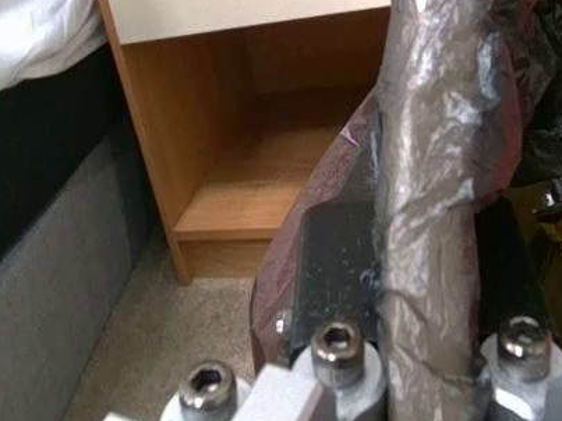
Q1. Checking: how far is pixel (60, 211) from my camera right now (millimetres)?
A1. 860 millimetres

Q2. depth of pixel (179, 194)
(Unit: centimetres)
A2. 93.2 centimetres

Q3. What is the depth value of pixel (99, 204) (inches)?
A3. 36.5 inches

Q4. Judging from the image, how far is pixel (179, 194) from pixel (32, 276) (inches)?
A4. 7.9 inches

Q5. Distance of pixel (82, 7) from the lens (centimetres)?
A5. 79.7 centimetres

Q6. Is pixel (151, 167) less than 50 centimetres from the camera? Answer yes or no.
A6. No

